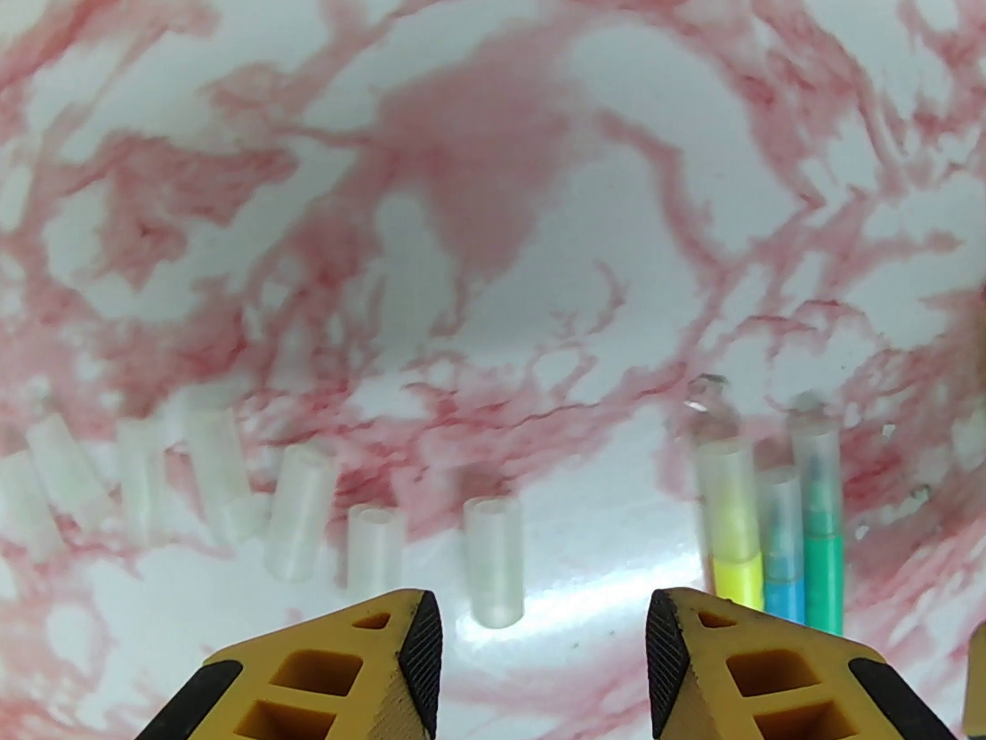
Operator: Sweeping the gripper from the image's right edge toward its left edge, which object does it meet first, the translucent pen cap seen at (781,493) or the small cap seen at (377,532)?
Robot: The translucent pen cap.
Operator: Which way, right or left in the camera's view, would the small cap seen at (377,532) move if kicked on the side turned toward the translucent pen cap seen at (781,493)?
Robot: Left.
